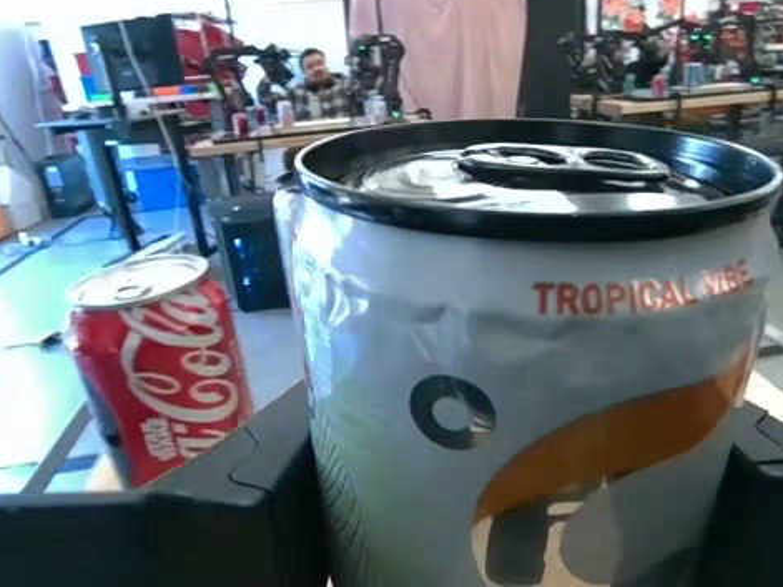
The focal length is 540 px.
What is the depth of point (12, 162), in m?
4.959
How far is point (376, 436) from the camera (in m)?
0.062
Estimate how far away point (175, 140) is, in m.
3.122
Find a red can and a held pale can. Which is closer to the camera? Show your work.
Red can: at (167, 371), depth ≈ 21.2 cm
Held pale can: at (532, 371), depth ≈ 5.4 cm
Comparison: 5.4 < 21.2
Answer: held pale can
